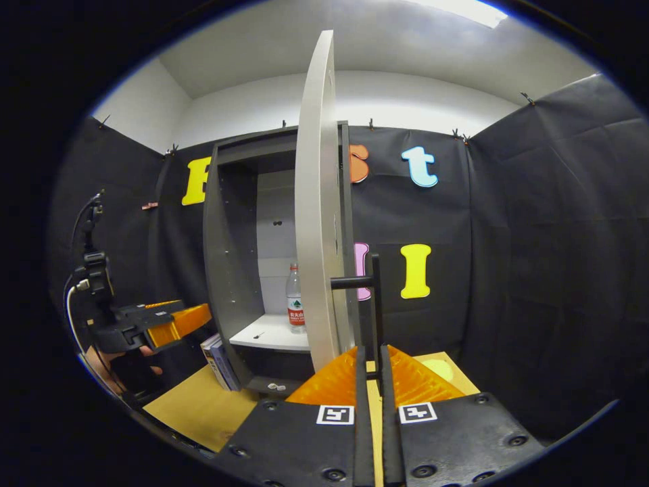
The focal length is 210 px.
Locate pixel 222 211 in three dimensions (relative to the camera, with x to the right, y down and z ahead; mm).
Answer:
(-316, -115, 553)

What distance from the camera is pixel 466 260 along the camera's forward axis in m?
0.76

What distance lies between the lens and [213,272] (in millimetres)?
498

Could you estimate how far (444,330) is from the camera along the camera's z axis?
776mm

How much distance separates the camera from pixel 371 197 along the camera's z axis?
0.84 m

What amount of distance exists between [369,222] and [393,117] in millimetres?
644

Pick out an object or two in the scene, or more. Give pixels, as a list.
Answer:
- door handle [375, 297]

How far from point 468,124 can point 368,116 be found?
56.0 centimetres

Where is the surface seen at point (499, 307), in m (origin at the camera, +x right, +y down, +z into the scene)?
(0.685, 0.283, 0.548)

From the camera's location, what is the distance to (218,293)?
50.5 cm

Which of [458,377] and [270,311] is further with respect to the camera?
[270,311]

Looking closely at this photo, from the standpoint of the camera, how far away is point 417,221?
0.81 meters

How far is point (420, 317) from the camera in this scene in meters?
0.81

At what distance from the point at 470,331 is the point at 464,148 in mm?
1041

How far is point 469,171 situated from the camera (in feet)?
2.37

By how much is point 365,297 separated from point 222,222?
67.1 centimetres

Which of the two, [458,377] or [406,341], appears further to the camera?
[406,341]
